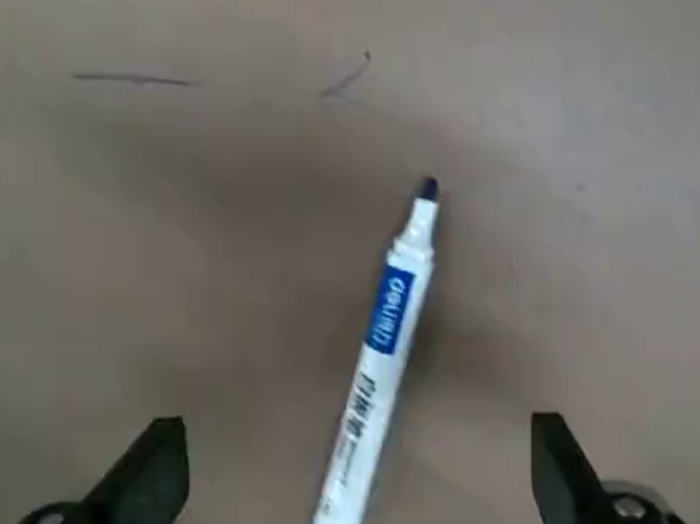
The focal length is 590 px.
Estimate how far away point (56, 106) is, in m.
0.204
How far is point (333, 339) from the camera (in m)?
0.204
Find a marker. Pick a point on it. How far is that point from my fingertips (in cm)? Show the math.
Where the fingertips would meet: at (364, 419), depth ≈ 15.6 cm
Marker: at (410, 263), depth ≈ 18.8 cm
Forward = object depth - fingertip depth = 18.8 - 15.6 = 3.2 cm
Right of the fingertips ≈ 1.3 cm
Down from the fingertips ≈ -3.9 cm
Distance = sqrt(forward^2 + right^2 + down^2) = sqrt(3.2^2 + 1.3^2 + (-3.9)^2) = 5.2 cm
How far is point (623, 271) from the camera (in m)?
0.192
